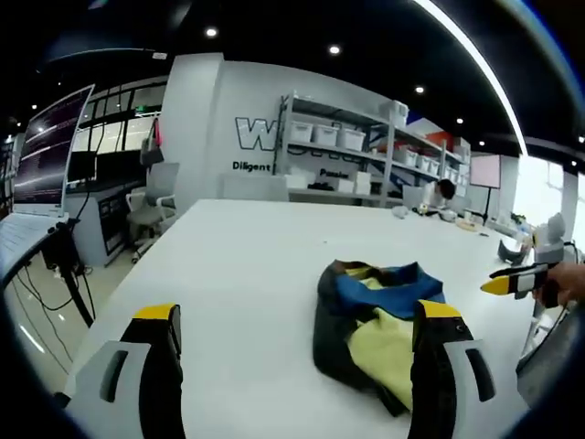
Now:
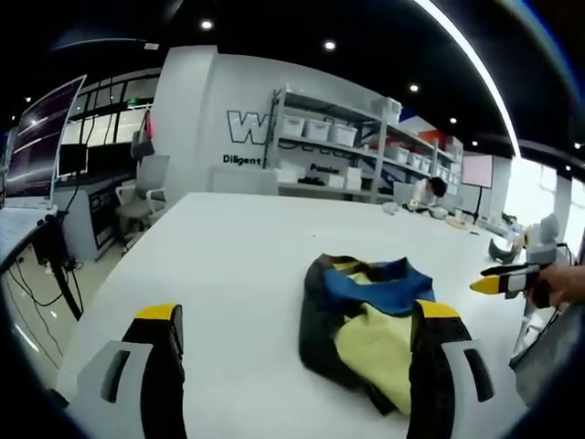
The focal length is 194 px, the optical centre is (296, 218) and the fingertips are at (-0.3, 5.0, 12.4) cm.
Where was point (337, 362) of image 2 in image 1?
[351, 366]
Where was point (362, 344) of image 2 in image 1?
[375, 348]
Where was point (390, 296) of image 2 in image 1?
[402, 301]
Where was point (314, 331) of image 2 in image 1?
[328, 336]
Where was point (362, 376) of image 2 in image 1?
[375, 379]
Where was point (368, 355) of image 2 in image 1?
[381, 358]
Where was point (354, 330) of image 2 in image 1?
[367, 334]
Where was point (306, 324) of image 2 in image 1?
[320, 329]
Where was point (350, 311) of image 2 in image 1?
[362, 315]
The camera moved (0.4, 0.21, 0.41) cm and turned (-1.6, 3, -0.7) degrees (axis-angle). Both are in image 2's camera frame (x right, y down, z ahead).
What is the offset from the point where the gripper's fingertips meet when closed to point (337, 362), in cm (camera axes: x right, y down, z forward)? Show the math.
Match in image 1: (351, 366)
Lens distortion: too large to triangulate
Depth ≈ 15.7 cm
Right of the camera ≈ 4.2 cm
Down from the camera ≈ 14.9 cm
Offset = (right, down, depth) − fingertips = (4.2, 14.9, 15.7) − (-0.3, 5.0, 12.4) = (4.5, 9.9, 3.3) cm
Between the fingers? no
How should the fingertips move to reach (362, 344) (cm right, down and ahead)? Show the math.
Match in image 1: (375, 348)
Lens distortion: too large to triangulate
Depth ≈ 17.7 cm
Right of the camera ≈ 7.4 cm
Down from the camera ≈ 14.2 cm
Offset = (right, down, depth) − fingertips = (7.4, 14.2, 17.7) − (-0.3, 5.0, 12.4) = (7.7, 9.2, 5.3) cm
Between the fingers? no
